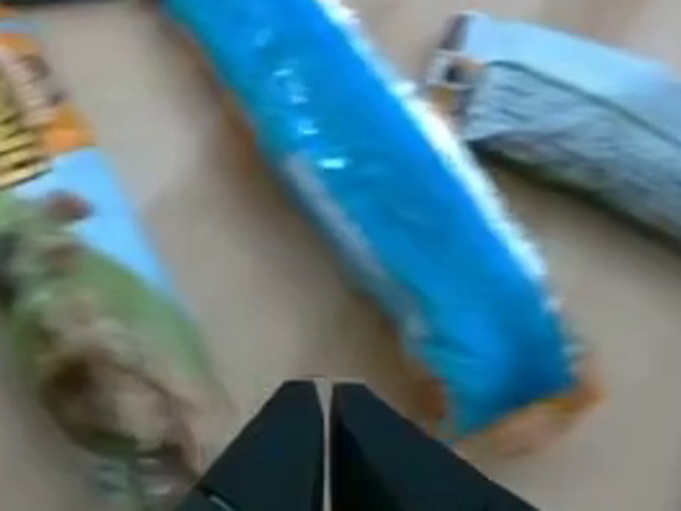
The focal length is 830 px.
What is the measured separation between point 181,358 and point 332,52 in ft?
0.243

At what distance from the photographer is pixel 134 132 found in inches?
6.68

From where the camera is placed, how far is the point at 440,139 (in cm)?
17.2

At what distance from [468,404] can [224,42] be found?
8.9cm

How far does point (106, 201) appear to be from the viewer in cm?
14.3

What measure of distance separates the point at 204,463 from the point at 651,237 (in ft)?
0.492

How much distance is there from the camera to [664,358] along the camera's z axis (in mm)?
233

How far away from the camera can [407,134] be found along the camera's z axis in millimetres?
170

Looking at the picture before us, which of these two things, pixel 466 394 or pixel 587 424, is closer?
pixel 466 394

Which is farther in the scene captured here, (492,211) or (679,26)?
(679,26)

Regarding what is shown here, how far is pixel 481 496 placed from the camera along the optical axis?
0.074 metres

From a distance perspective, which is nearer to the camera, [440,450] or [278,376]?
[440,450]

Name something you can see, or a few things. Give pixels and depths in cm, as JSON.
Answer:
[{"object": "silvery-blue bar", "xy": [648, 142], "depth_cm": 21.8}, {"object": "orange-and-green bar", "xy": [34, 242], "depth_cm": 13.4}, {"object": "blue bar", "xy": [368, 175], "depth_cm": 16.8}]

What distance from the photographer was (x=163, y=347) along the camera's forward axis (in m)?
0.136

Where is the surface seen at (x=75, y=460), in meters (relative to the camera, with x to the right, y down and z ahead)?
(-0.047, 0.036, 0.141)

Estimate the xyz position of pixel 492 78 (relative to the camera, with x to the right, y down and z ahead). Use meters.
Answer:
(0.037, -0.043, 0.211)

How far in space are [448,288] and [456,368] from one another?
0.015m

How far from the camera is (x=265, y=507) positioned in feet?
0.229
